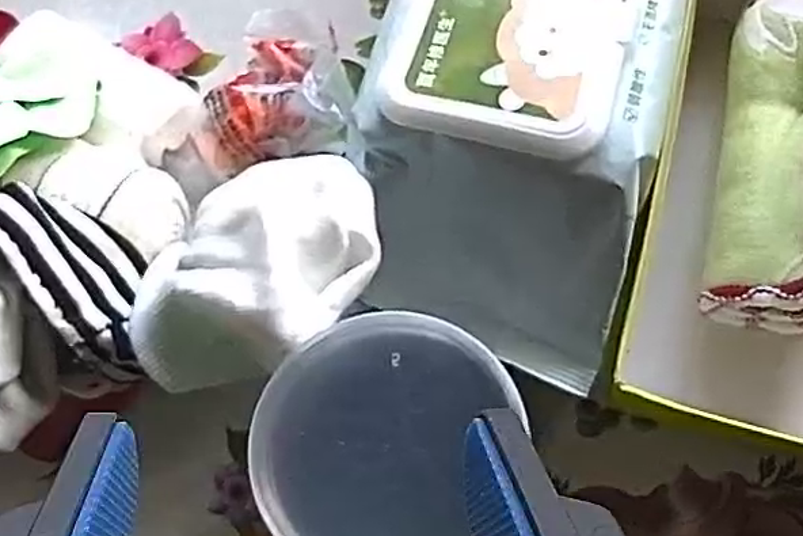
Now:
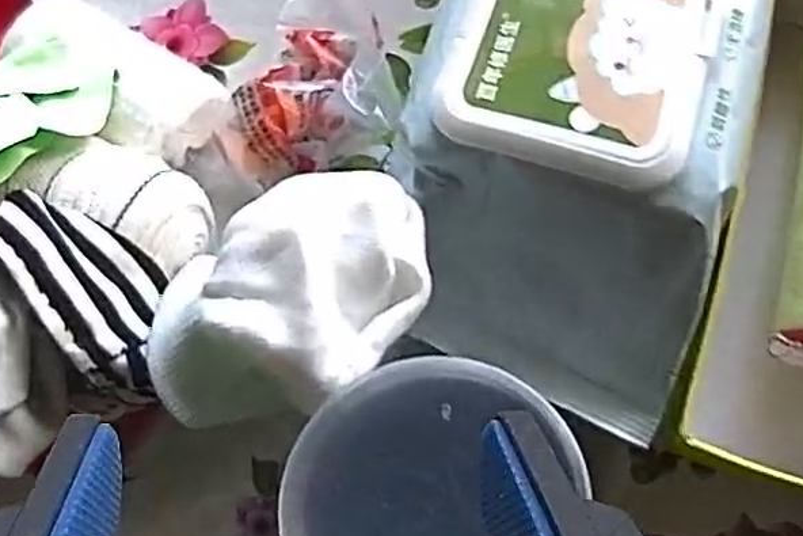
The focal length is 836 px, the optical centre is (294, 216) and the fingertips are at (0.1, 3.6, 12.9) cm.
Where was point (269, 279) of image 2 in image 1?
[236, 250]
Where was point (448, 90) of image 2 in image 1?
[391, 80]
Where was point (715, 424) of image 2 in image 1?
[652, 375]
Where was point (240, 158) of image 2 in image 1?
[212, 155]
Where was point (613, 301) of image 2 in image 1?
[544, 261]
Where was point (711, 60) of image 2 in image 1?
[628, 45]
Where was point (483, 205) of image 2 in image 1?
[426, 181]
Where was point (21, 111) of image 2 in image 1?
[12, 116]
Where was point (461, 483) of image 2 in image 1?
[412, 427]
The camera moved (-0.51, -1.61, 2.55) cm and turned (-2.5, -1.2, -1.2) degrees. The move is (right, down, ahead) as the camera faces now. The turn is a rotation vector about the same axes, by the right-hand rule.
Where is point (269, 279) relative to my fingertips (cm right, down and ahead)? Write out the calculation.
Match in image 1: (236, 250)
Lens distortion: small
With the camera's turn undone = (236, 250) rotated by (2.5, 1.2, 1.2) degrees = (253, 212)
Parallax in y = 212 − 279 = -67 px
Pixels from centre = 212 − 216 = -4 px
Depth = (focal length × move down − pixels from centre × move ahead) ÷ parallax = (836 × (-1.61) − (-4) × 2.55) ÷ (-67) = (-1345.96 − (-10.2)) ÷ (-67) = -1335.76 ÷ (-67) = 19.9 cm
Right of the camera = (x − centre x) × depth ÷ focal length = (269 − 294) × 19.9 ÷ 836 = -0.6 cm
Down from the camera = (y − centre y) × depth ÷ focal length = (279 − 216) × 19.9 ÷ 836 = 1.5 cm
From the fingertips = (right, down, depth) − fingertips = (-0.6, 1.5, 19.9) − (0.1, 3.6, 12.9) = (-0.7, -2.1, 7.0) cm
Between the fingers? no
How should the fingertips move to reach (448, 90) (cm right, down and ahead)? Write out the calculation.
Match in image 1: (391, 80)
Lens distortion: small
With the camera's turn undone = (391, 80) rotated by (2.5, 1.2, 1.2) degrees = (413, 44)
Parallax in y = 44 − 90 = -46 px
Pixels from centre = 44 − 216 = -172 px
Depth = (focal length × move down − pixels from centre × move ahead) ÷ parallax = (836 × (-1.61) − (-172) × 2.55) ÷ (-46) = (-1345.96 − (-438.6)) ÷ (-46) = -907.36 ÷ (-46) = 19.7 cm
Right of the camera = (x − centre x) × depth ÷ focal length = (448 − 294) × 19.7 ÷ 836 = 3.6 cm
Down from the camera = (y − centre y) × depth ÷ focal length = (90 − 216) × 19.7 ÷ 836 = -3.0 cm
From the fingertips = (right, down, depth) − fingertips = (3.6, -3.0, 19.7) − (0.1, 3.6, 12.9) = (3.5, -6.6, 6.8) cm
Between the fingers? no
